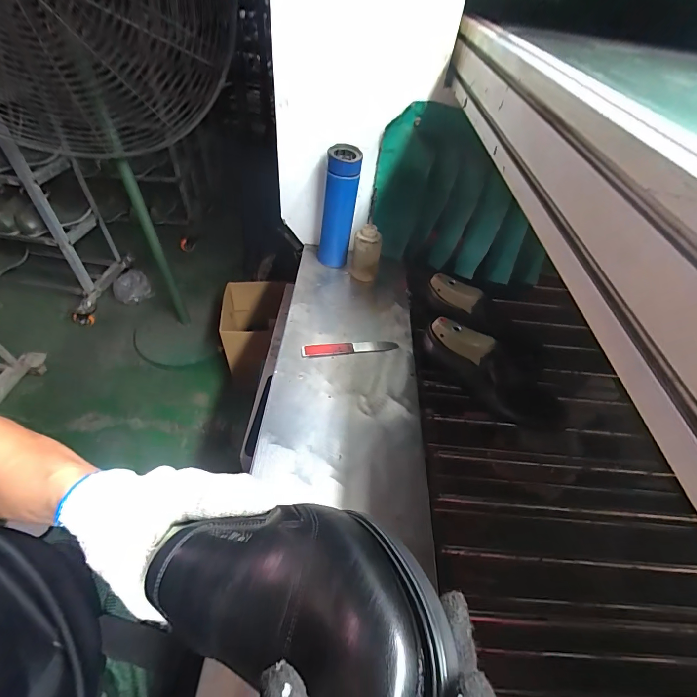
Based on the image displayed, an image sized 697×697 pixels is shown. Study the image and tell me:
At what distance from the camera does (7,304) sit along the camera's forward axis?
4.953ft

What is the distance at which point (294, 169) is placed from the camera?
0.851 meters

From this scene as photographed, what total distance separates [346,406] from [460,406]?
0.233 m

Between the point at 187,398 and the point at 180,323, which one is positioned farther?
the point at 180,323

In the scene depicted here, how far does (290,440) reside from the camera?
0.477 meters

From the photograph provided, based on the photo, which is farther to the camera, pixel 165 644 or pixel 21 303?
pixel 21 303

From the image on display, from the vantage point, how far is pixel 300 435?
1.586 feet

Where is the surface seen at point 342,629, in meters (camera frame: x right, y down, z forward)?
(-0.003, 0.135, 0.164)

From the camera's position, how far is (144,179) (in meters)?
1.705

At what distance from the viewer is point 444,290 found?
0.671 m

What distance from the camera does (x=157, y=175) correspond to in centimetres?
170.3

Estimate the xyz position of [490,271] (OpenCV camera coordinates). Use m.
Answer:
(0.300, -0.163, 0.723)

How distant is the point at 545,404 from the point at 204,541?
53.8 centimetres

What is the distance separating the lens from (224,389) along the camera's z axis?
4.436 feet

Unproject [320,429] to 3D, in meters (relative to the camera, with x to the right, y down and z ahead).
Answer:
(-0.041, 0.116, 0.490)

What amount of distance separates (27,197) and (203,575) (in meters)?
1.522

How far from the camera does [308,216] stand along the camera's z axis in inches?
29.08

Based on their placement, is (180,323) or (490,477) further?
(180,323)

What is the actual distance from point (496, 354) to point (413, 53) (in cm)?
43.0

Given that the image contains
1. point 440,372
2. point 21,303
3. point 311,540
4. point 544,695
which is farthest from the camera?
point 21,303

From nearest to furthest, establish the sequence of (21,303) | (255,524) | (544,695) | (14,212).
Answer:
(255,524), (544,695), (14,212), (21,303)

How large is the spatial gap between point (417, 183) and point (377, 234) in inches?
6.16

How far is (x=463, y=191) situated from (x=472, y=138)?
0.096m
